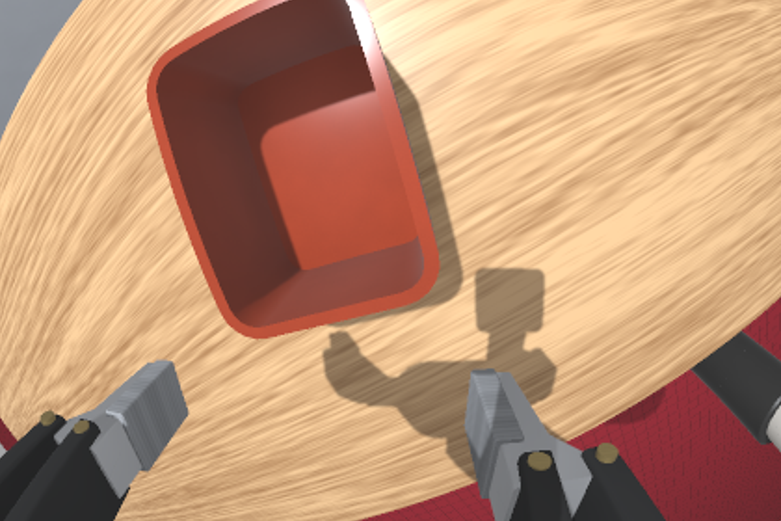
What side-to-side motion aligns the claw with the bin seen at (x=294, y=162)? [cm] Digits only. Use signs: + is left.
3.4
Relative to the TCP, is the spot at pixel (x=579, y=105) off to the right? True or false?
true
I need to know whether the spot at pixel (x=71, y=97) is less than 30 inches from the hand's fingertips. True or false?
true
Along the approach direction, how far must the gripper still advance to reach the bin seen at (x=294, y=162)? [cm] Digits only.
12.6
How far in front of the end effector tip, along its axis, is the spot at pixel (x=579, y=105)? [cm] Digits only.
11.9
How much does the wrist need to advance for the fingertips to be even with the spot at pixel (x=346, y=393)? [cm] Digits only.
13.3
